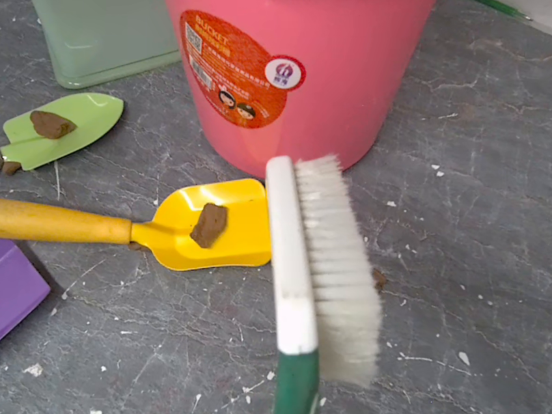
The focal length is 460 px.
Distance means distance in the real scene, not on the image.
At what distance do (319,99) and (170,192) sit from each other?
14.5cm

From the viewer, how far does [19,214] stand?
30.8 cm

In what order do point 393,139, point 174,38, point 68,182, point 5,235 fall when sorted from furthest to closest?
point 174,38 > point 393,139 > point 68,182 > point 5,235

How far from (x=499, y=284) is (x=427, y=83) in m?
0.196

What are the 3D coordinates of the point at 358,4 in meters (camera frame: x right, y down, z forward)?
(0.041, -0.092, 0.243)

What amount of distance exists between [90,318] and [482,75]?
400mm

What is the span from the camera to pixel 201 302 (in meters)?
0.321

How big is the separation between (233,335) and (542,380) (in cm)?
21.1

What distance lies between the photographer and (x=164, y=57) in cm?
44.4

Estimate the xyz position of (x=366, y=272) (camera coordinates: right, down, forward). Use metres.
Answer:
(0.026, 0.018, 0.130)

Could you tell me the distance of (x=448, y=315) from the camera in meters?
0.320

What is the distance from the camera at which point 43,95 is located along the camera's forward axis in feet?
1.403

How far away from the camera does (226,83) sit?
29.9cm

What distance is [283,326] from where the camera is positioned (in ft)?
0.370

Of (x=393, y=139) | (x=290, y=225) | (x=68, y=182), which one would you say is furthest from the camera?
(x=393, y=139)

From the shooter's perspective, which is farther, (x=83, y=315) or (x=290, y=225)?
(x=83, y=315)

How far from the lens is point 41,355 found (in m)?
0.298

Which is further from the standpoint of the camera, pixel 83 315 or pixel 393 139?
pixel 393 139

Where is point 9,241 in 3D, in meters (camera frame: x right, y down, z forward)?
(-0.190, 0.025, 0.328)

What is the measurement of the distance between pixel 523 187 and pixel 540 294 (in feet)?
0.300

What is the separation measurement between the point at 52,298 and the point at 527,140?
1.330 feet

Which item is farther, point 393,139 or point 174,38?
point 174,38

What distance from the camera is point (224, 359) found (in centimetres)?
30.0
